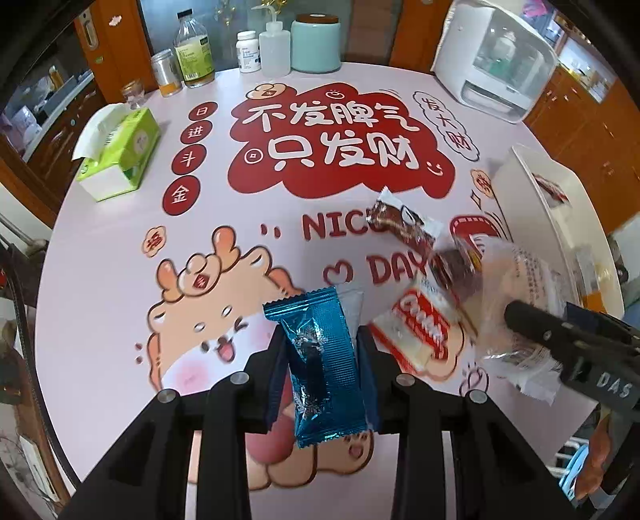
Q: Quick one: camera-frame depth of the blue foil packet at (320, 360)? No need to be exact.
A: 105 mm
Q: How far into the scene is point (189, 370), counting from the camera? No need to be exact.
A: 195 mm
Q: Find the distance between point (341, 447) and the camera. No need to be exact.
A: 180 mm
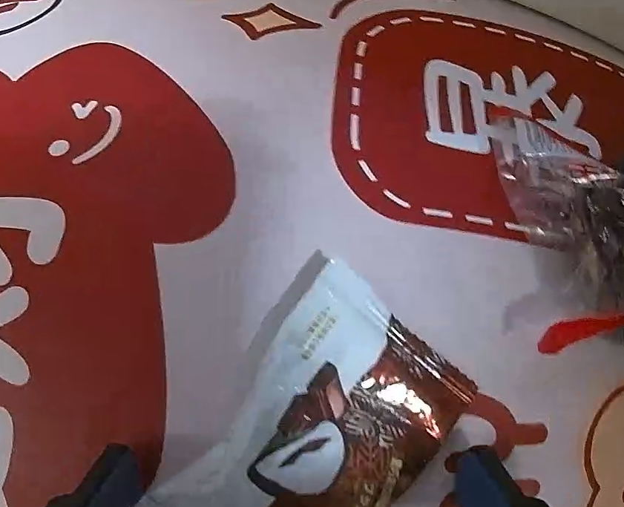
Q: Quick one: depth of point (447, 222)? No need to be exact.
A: 131 mm
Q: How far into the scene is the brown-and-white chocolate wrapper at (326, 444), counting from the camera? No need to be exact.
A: 108 mm
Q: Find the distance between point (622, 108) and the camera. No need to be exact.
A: 152 mm
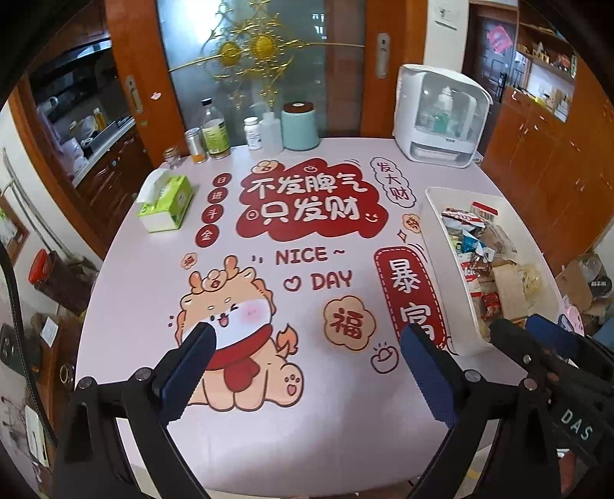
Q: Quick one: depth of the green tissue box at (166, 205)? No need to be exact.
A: 438 mm
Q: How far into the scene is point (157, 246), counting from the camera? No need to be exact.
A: 454 mm
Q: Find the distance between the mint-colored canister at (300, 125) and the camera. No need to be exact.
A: 581 mm
